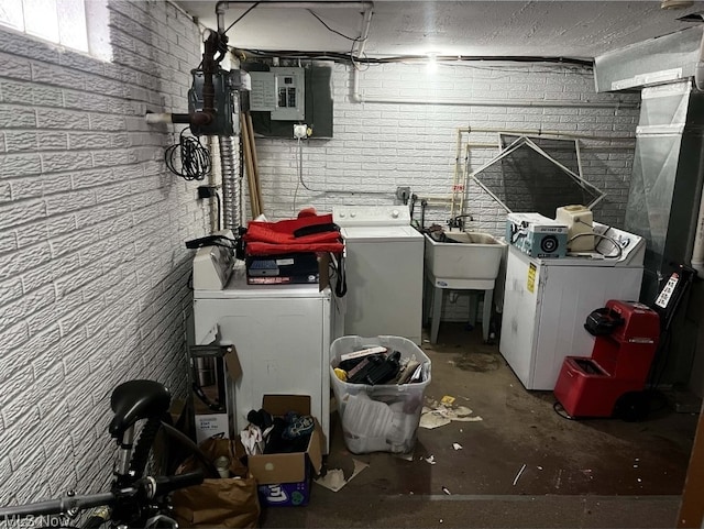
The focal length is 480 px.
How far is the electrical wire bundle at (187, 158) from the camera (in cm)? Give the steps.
Opposite edges: (170, 144), (206, 177)
Actual span ≈ 25.9 cm
Span in pixels = sqrt((206 - 170)^2 + (177 - 144)^2) = 49 px
Distance from the camera = focal length * actual span / span in pixels = 480 * 25.9 / 49 = 253.7 cm
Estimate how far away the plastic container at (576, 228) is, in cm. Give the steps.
Opposite edges: (576, 204), (576, 253)
Actual span ≈ 32.4 cm
Span in pixels = 253 - 204 = 49 px
Distance from the camera = focal length * actual span / span in pixels = 480 * 32.4 / 49 = 317.4 cm
